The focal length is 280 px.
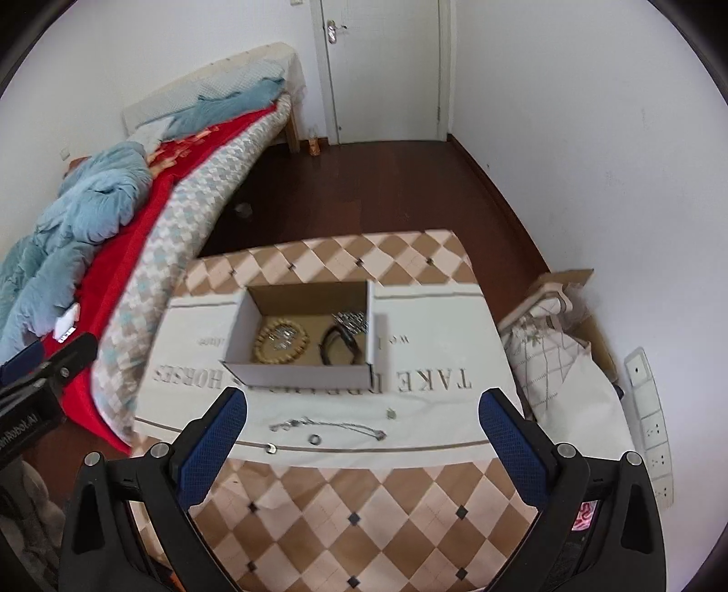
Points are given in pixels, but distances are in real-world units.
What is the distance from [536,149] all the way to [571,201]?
0.304 meters

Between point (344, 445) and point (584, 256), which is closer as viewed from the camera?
point (344, 445)

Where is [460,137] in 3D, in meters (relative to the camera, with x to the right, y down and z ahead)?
(0.711, -1.232, 1.653)

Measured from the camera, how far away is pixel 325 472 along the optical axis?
0.283m

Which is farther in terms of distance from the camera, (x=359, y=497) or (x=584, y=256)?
(x=584, y=256)

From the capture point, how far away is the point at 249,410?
1.090 ft

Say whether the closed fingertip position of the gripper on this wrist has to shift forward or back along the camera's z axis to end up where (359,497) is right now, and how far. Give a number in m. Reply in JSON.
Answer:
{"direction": "forward", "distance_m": 0.134}

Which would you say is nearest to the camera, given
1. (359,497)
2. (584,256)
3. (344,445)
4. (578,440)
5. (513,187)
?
(359,497)

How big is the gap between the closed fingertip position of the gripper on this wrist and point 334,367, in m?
0.165

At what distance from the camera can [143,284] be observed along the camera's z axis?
0.483 meters

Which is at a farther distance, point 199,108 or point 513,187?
point 199,108

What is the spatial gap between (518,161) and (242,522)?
1.473 metres

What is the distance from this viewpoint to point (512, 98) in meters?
0.868

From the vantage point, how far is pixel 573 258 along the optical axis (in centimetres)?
74.8

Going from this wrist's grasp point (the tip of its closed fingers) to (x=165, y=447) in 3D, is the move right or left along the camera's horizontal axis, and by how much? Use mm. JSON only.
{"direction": "left", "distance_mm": 63}

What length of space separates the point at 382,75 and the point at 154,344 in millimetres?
2094

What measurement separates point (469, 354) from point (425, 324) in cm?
7.7

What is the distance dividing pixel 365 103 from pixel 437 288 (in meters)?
1.936

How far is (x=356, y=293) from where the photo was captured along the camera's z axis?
377 millimetres

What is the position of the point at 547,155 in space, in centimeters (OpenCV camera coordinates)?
(70.7, -58.7, 77.3)

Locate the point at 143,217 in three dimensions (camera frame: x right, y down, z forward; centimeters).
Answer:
(-61.6, -25.8, 58.2)

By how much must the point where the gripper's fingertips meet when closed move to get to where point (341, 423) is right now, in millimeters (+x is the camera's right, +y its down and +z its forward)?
(-26, 101, 189)

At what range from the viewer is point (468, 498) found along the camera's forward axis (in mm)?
249

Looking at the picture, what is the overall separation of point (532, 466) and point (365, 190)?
61.48 inches

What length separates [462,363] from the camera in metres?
0.354

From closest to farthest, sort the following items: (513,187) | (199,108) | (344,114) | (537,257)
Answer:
(537,257), (513,187), (199,108), (344,114)

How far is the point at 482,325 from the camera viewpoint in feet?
1.267
